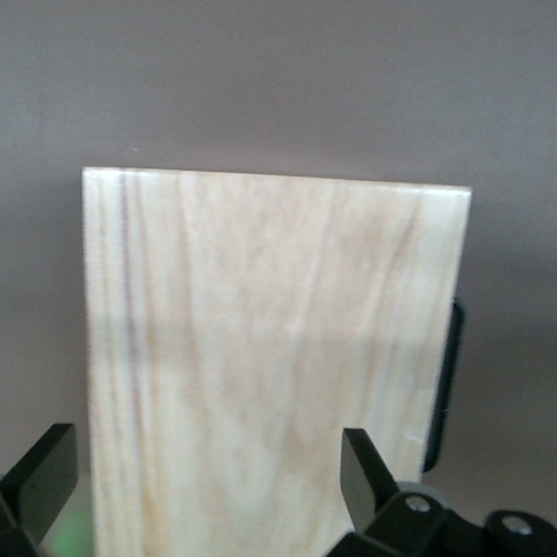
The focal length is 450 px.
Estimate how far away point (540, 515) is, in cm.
58.3
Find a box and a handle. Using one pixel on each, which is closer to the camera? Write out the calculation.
Box: at (274, 348), depth ~ 32.7 cm
Handle: at (448, 383), depth ~ 54.6 cm
Comparison: 32.7 < 54.6
Closer to the camera: box
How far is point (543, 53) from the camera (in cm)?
45.7
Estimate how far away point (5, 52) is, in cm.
49.0
